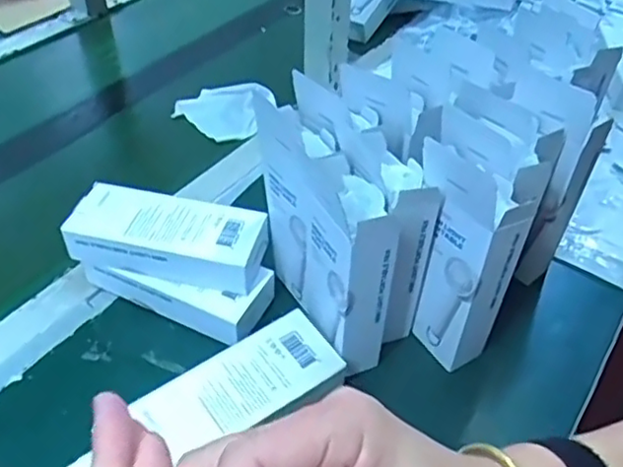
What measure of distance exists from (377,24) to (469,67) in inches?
22.34

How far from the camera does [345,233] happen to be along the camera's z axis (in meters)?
0.426

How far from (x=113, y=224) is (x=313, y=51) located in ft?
1.242

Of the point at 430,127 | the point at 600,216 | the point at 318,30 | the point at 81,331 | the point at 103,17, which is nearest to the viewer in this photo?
the point at 430,127

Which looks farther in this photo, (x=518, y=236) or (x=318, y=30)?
(x=318, y=30)

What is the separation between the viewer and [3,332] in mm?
551

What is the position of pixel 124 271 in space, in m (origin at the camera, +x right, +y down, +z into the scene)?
(-0.162, 0.033, 0.554)

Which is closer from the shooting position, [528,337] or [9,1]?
[528,337]

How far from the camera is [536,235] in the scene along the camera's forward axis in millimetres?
576

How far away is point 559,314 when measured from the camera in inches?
24.06

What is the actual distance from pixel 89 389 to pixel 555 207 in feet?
1.366

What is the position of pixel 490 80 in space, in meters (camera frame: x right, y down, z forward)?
(0.152, -0.130, 0.544)

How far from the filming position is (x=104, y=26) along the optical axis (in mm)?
1038

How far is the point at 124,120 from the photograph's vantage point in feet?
3.453

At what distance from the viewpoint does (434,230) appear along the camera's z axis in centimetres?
47.2

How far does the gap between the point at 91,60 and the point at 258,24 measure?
0.287m

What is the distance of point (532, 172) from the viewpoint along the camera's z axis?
17.83 inches

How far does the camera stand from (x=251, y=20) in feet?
3.359

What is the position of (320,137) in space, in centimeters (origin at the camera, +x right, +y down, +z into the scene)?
(0.7, -7.4, 49.1)

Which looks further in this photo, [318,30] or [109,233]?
[318,30]

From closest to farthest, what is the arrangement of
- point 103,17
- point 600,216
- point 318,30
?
1. point 600,216
2. point 318,30
3. point 103,17

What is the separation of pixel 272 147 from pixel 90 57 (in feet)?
2.317

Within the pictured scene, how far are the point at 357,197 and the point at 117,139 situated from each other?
749 mm
